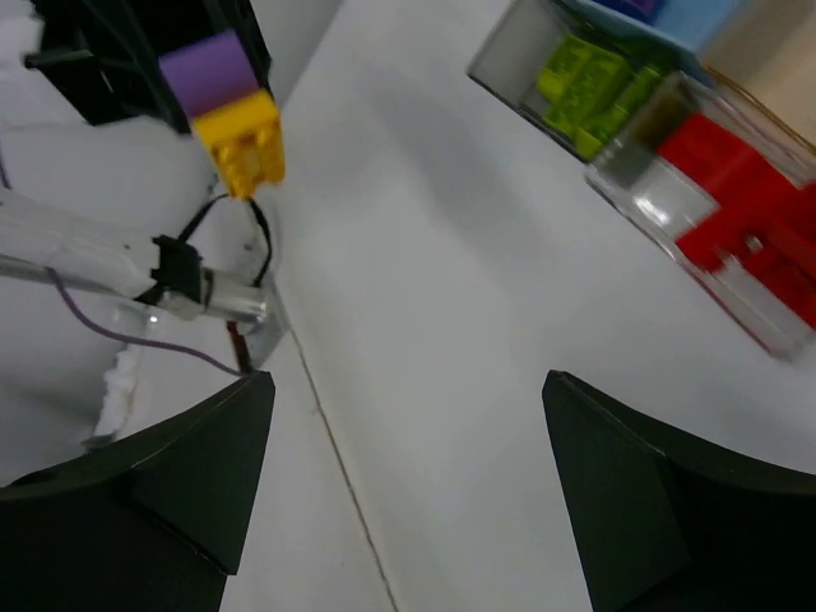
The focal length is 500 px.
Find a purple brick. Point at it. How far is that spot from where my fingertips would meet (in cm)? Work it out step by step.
Where the fingertips would meet: at (407, 385), depth ~ 14.9 cm
Purple brick: at (208, 73), depth ~ 19.5 cm
Ahead = object depth - fingertip depth = 19.5 - 14.9 = 4.6 cm
Right of the fingertips ~ -7.9 cm
Down from the fingertips ~ -11.5 cm
Distance = sqrt(ahead**2 + right**2 + down**2) = sqrt(4.6**2 + (-7.9)**2 + (-11.5)**2) = 14.7 cm
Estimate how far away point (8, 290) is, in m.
0.96
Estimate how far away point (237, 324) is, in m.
0.72
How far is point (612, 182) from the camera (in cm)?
34.2
